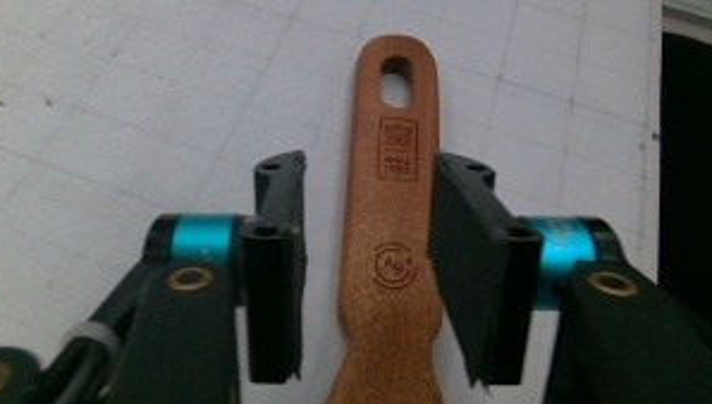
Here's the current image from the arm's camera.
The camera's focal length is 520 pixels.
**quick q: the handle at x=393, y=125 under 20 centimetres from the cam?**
yes

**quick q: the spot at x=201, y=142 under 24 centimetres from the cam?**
yes

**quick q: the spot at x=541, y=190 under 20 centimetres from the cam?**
yes

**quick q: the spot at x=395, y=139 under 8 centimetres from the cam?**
no

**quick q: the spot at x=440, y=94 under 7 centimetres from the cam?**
no

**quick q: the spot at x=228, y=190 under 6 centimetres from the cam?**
no

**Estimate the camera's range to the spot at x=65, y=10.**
16.4 centimetres

